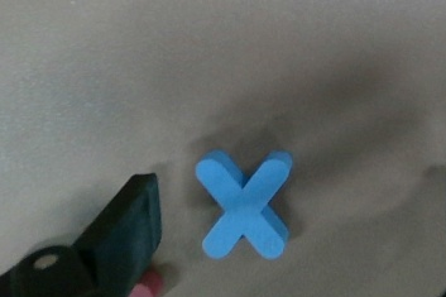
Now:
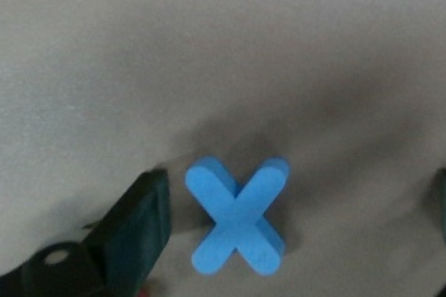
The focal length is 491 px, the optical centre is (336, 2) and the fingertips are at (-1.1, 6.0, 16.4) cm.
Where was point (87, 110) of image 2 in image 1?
[104, 107]
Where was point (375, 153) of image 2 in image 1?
[373, 146]
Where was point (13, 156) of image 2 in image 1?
[35, 149]
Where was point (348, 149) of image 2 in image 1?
[347, 143]
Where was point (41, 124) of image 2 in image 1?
[61, 120]
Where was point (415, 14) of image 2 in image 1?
[409, 17]
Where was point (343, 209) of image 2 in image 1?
[343, 198]
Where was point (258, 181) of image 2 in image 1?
[263, 173]
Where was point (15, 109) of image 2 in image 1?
[37, 106]
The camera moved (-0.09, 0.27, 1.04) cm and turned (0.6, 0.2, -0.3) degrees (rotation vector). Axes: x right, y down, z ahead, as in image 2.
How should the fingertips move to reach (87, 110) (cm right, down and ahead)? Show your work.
In image 1: (104, 107)
Lens distortion: small
Corrected for the turn = (104, 107) rotated by (-0.6, -0.2, 0.3) degrees = (101, 111)
Disparity in x = 101 - 87 = 14 px
Pixels from centre = 101 - 336 = -235 px
Depth = (focal length * move right - pixels from centre * move ahead) / disparity = (491 * (-0.09) - (-235) * 1.04) / 14 = (-44.19 - (-244.4)) / 14 = 200.21 / 14 = 14.3 cm
Right of the camera = (x - centre x) * depth / focal length = (87 - 336) * 14.3 / 491 = -7.3 cm
Down from the camera = (y - centre y) * depth / focal length = (110 - 2) * 14.3 / 491 = 3.1 cm
Offset = (right, down, depth) - fingertips = (-7.3, 3.1, 14.3) - (-1.1, 6.0, 16.4) = (-6.2, -2.9, -2.1) cm
Would the fingertips close on that exact spot? no
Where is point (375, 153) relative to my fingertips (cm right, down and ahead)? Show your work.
In image 1: (373, 146)
Lens distortion: small
Corrected for the turn = (373, 146) rotated by (-0.6, -0.2, 0.3) degrees = (371, 152)
Disparity in x = 371 - 375 = -4 px, too small to triangulate
Depth by eye: about 14.5 cm
Right of the camera = (x - centre x) * depth / focal length = (375 - 336) * 14.5 / 491 = 1.2 cm
Down from the camera = (y - centre y) * depth / focal length = (153 - 2) * 14.5 / 491 = 4.5 cm
Offset = (right, down, depth) - fingertips = (1.2, 4.5, 14.5) - (-1.1, 6.0, 16.4) = (2.3, -1.5, -1.9) cm
Would the fingertips close on that exact spot? maybe
